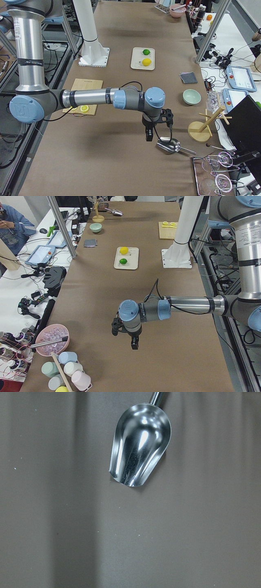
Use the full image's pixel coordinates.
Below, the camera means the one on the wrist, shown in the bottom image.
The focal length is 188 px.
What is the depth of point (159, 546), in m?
0.381
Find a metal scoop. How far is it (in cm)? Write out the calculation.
Pixel: (140, 449)
Edges: (115, 432), (168, 444)
Size in pixels = sqrt((168 - 115)^2 + (444 - 432)^2) = 54 px
True size: about 10.0 cm
Distance from the camera = focal length * true size / size in pixels = 188 * 10.0 / 54 = 34.8 cm
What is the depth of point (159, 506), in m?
0.379
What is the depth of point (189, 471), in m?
0.380
